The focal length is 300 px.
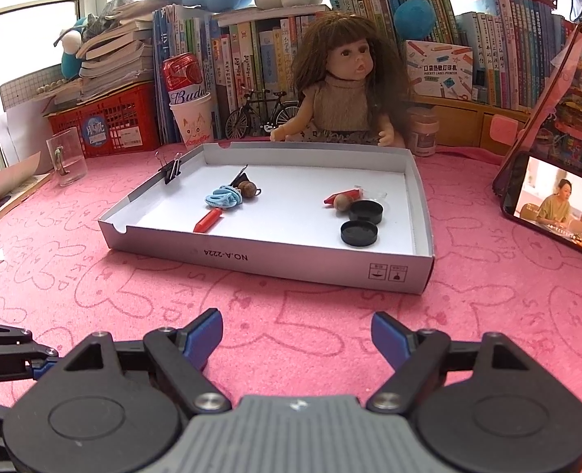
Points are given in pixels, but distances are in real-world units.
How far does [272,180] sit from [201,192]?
0.294ft

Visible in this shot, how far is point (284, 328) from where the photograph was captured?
0.19 metres

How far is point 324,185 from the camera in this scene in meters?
0.36

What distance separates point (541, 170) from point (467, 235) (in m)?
0.13

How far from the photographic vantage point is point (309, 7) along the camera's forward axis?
1.368 feet

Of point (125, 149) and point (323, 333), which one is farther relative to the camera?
point (125, 149)

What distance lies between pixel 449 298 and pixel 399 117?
0.31 meters

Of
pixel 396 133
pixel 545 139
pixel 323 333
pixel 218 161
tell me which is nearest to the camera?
pixel 323 333

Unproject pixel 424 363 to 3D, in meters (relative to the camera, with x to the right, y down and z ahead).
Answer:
(0.035, 0.034, 0.070)

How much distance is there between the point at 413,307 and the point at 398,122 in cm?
31.2

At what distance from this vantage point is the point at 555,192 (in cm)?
23.8

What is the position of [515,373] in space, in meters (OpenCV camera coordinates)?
(0.055, 0.034, 0.054)

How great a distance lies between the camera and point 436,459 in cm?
3.6

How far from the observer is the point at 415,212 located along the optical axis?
0.918 feet

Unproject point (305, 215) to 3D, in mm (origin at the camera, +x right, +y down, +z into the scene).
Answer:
(14, -21, 305)

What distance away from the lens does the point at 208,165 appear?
44.4 cm

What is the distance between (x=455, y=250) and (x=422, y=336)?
7.48 inches

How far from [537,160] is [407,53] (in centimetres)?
27.8

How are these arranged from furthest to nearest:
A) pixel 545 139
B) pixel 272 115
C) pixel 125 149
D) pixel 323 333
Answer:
pixel 125 149, pixel 272 115, pixel 545 139, pixel 323 333

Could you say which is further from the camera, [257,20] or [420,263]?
[257,20]

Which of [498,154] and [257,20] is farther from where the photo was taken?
[257,20]

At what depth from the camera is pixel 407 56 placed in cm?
40.9

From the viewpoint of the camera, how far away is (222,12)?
0.49m
